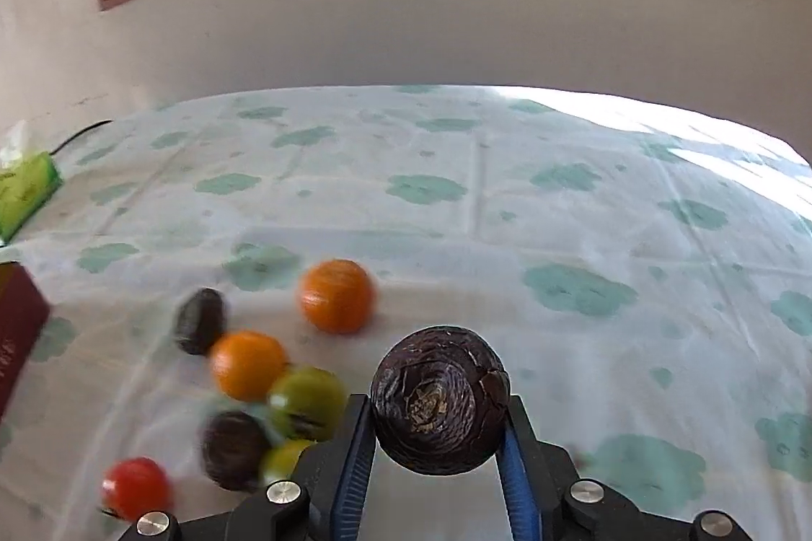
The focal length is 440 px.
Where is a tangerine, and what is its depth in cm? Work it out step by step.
Location: (337, 294)
Edges: (298, 296), (375, 296)
Size in pixels = 375 - 298 = 77 px
True size ~ 4.1 cm
Distance = focal length * true size / size in pixels = 440 * 4.1 / 77 = 23.4 cm
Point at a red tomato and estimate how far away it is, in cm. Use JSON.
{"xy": [138, 486], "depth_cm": 14.8}
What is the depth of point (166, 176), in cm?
39.4
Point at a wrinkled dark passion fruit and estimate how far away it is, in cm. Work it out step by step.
Location: (438, 392)
Edges: (439, 326), (439, 474)
Size in pixels = 474 - 326 = 148 px
True size ~ 3.8 cm
Distance = focal length * true size / size in pixels = 440 * 3.8 / 148 = 11.3 cm
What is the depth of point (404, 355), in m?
0.112
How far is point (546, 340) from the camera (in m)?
0.233
